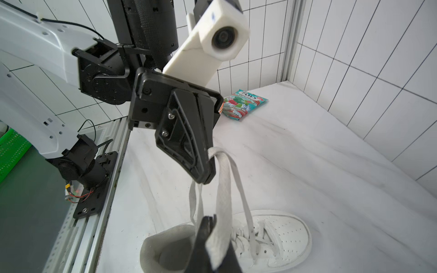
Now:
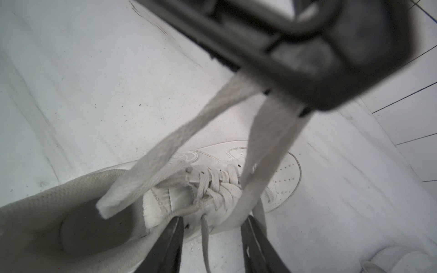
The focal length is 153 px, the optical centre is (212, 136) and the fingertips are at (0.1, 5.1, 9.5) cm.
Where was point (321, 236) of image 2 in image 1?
out of view
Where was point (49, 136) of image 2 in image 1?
[154, 207]
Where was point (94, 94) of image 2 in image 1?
[175, 181]
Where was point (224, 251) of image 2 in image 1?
out of view
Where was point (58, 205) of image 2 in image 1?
[160, 243]
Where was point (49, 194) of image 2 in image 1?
[156, 237]
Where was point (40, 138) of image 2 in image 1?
[150, 208]
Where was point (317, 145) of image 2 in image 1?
[341, 213]
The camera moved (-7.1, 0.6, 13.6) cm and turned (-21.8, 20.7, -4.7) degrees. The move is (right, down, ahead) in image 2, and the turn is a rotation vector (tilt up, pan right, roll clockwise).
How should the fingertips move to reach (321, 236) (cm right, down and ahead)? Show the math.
Same point in image 1: out of view, so can't triangulate
Depth ≈ 22.0 cm
Right of the camera ≈ 15.8 cm
Down from the camera ≈ 13.4 cm
From the fingertips = (right, down, depth) - fingertips = (15.8, 13.4, 22.0) - (0.1, 5.1, 9.5) = (15.7, 8.3, 12.5) cm
Between the fingers? no
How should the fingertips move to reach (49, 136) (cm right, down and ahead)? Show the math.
Same point in image 1: (154, 207)
Lens distortion: small
With the camera's turn undone = (154, 207) rotated by (21.8, -20.7, 4.7) degrees = (83, 144)
Parallax in x = 83 - 49 = 34 px
Pixels from centre = 83 - 212 = -129 px
Depth = (focal length × move right - pixels from centre × move ahead) / parallax = (153 × (-7.1) - (-129) × 13.6) / 34 = (-1086.3 - (-1754.4)) / 34 = 668.1 / 34 = 19.7 cm
Right of the camera = (x - centre x) × depth / focal length = (49 - 212) × 19.7 / 153 = -21.0 cm
Down from the camera = (y - centre y) × depth / focal length = (136 - 136) × 19.7 / 153 = 0.0 cm
From the fingertips = (right, down, depth) - fingertips = (-21.0, 0.0, 19.7) - (0.1, 5.1, 9.5) = (-21.1, -5.1, 10.2) cm
Between the fingers? no
